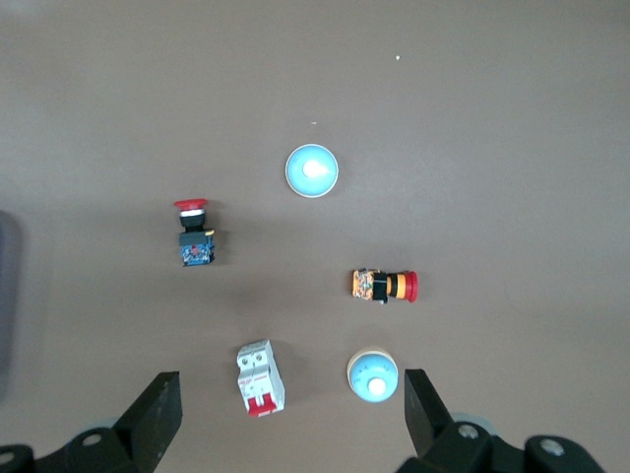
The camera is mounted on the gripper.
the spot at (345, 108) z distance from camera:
464 millimeters
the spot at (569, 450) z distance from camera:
93 millimeters
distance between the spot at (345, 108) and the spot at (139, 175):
266 millimeters
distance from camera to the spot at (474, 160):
471 millimeters
